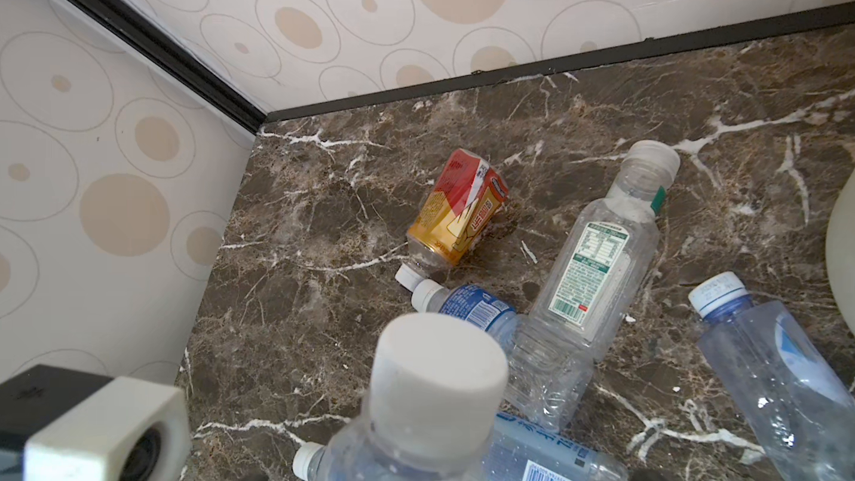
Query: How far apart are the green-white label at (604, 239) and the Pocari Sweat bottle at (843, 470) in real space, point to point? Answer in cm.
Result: 17.2 centimetres
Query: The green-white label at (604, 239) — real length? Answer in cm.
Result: 7.4 centimetres
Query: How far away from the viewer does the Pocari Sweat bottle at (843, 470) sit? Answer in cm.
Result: 21.0 centimetres
